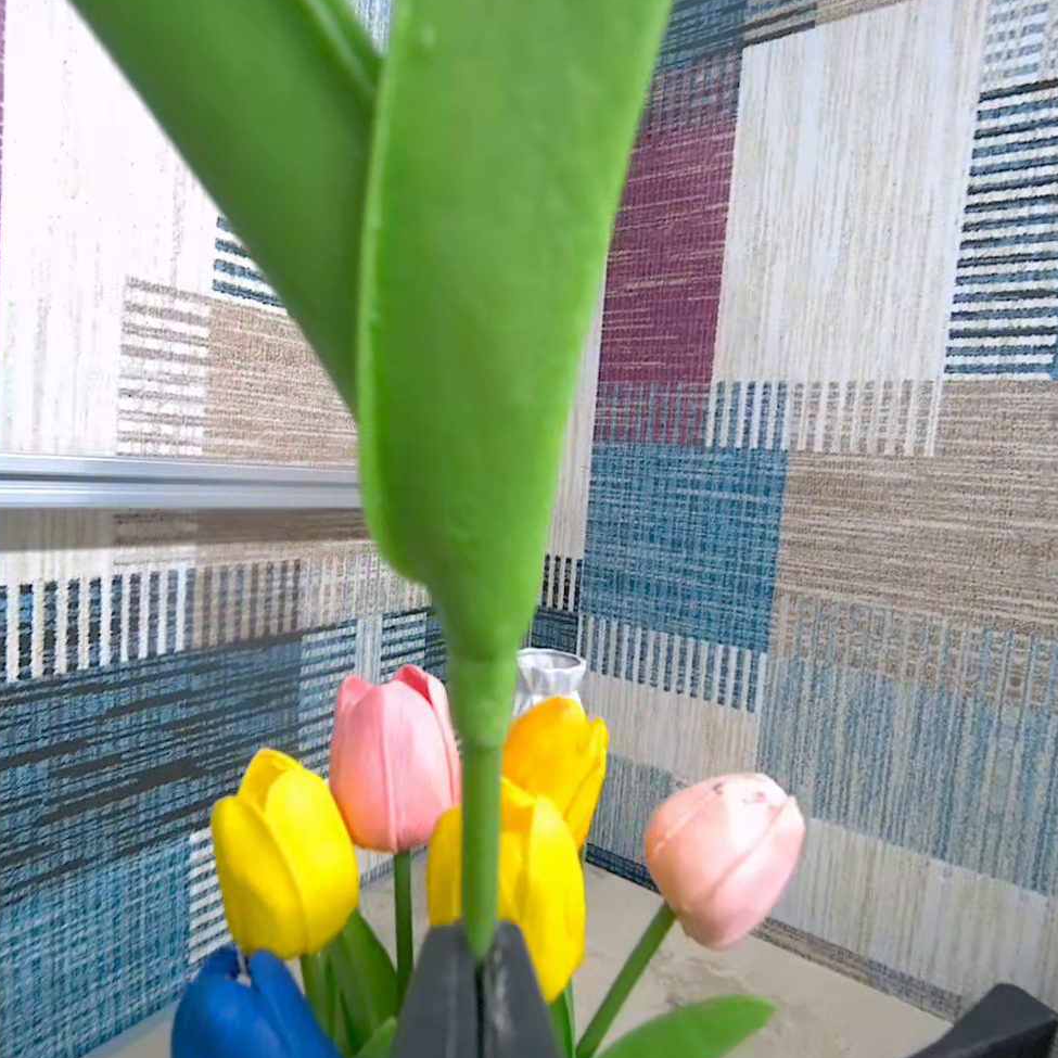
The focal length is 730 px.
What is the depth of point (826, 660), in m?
0.704
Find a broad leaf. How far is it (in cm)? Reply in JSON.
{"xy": [666, 1049], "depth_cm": 18.2}
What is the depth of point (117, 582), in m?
0.523
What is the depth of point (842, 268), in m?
0.672
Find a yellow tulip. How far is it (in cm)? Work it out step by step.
Pixel: (283, 846)
Edge pixels: (216, 864), (350, 840)
Span in the image = sqrt((350 - 216)^2 + (864 - 840)^2) = 136 px
Physical span ≈ 3.1 cm
Distance = focal length * physical span / span in the image = 730 * 3.1 / 136 = 16.6 cm
